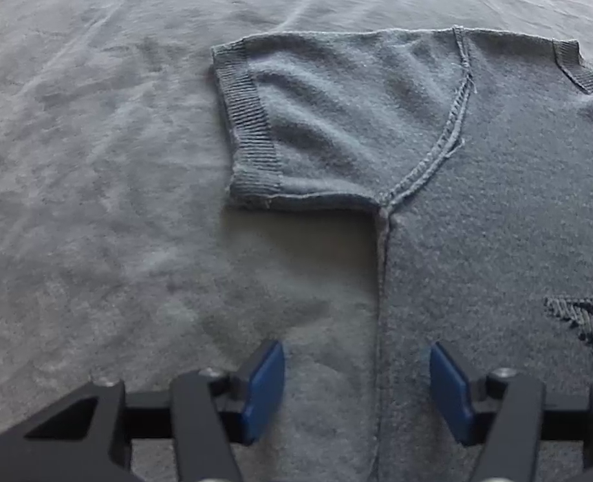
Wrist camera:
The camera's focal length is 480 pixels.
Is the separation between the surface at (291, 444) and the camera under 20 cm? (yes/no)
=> yes
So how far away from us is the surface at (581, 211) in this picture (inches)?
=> Around 8.7 in.
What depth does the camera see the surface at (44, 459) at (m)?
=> Roughly 0.063 m from the viewpoint.
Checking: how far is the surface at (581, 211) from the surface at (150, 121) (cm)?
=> My estimate is 23.4 cm.
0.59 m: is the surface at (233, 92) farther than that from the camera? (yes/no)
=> no
